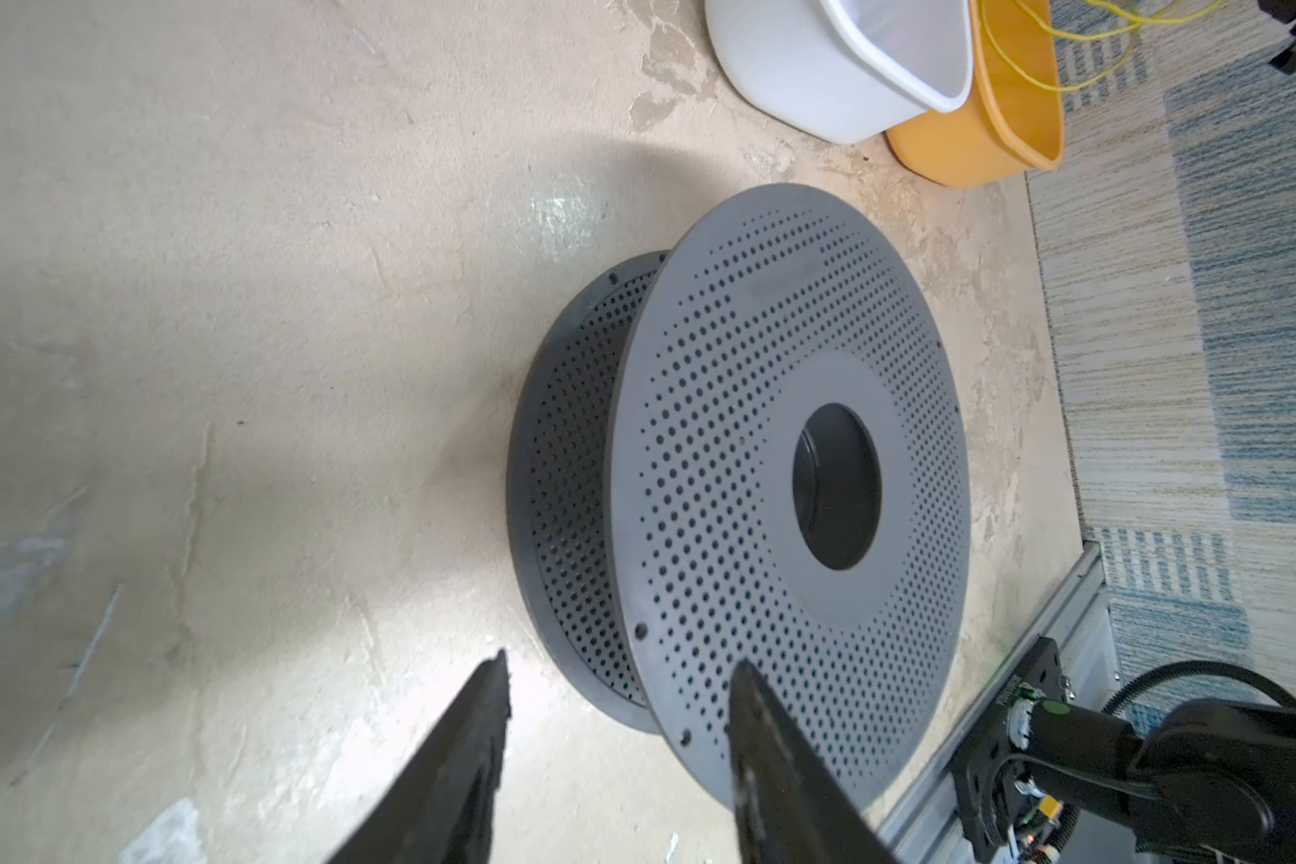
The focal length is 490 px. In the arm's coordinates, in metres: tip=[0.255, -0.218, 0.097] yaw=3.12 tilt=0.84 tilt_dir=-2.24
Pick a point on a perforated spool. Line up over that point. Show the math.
Perforated spool: at (566, 396)
Spot straight below the gripper: (472, 614)
Offset right in the picture: about 0.031 m
Offset up in the picture: about 0.072 m
Picture right, in the arm's axes = (cos(yaw), sin(yaw)) = (cos(3.12), sin(3.12)) = (-1.000, 0.022)
Picture up, in the arm's axes = (-sin(yaw), cos(yaw)) = (-0.022, -1.000)
Move = offset right * picture right + offset up * picture up = 0.031 * (-1.000, 0.022) + 0.072 * (-0.022, -1.000) = (-0.033, -0.071) m
Target = tip + move = (0.255, -0.218) + (-0.033, -0.071) = (0.222, -0.289) m
Length of the move = sqrt((-0.033)^2 + (-0.071)^2) = 0.078 m
Lined up before moving (within 0.02 m)? 0.078 >= 0.02, so no
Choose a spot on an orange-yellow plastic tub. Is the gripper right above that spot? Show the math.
Orange-yellow plastic tub: at (971, 146)
Spot straight below the gripper: (472, 614)
Offset right in the picture: about 0.298 m
Offset up in the picture: about 0.246 m
Picture right, in the arm's axes = (cos(yaw), sin(yaw)) = (cos(3.12), sin(3.12)) = (-1.000, 0.022)
Picture up, in the arm's axes = (-sin(yaw), cos(yaw)) = (-0.022, -1.000)
Move = offset right * picture right + offset up * picture up = 0.298 * (-1.000, 0.022) + 0.246 * (-0.022, -1.000) = (-0.303, -0.239) m
Target = tip + move = (0.255, -0.218) + (-0.303, -0.239) = (-0.048, -0.457) m
Length of the move = sqrt((-0.303)^2 + (-0.239)^2) = 0.386 m
Lined up (within 0.02 m)? 0.386 >= 0.02, so no
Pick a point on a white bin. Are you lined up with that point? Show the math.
White bin: at (844, 58)
Spot straight below the gripper: (472, 614)
Offset right in the picture: about 0.135 m
Offset up in the picture: about 0.215 m
Picture right, in the arm's axes = (cos(yaw), sin(yaw)) = (cos(3.12), sin(3.12)) = (-1.000, 0.022)
Picture up, in the arm's axes = (-sin(yaw), cos(yaw)) = (-0.022, -1.000)
Move = offset right * picture right + offset up * picture up = 0.135 * (-1.000, 0.022) + 0.215 * (-0.022, -1.000) = (-0.140, -0.212) m
Target = tip + move = (0.255, -0.218) + (-0.140, -0.212) = (0.115, -0.430) m
Length of the move = sqrt((-0.140)^2 + (-0.212)^2) = 0.254 m
Lined up (within 0.02 m)? 0.254 >= 0.02, so no
